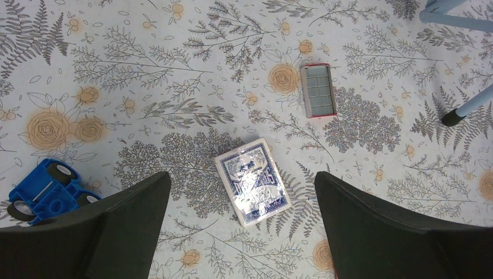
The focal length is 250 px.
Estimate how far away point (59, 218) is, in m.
0.078
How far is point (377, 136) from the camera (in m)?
0.349
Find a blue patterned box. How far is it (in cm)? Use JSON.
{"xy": [253, 182], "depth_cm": 29.3}
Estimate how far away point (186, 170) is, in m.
0.297
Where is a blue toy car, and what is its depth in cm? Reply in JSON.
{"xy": [46, 190], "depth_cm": 25.0}
